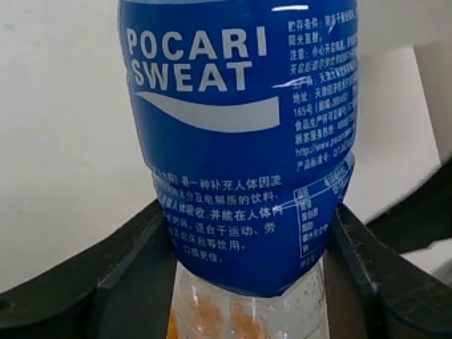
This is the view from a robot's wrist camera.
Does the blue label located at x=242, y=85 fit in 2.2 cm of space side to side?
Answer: nope
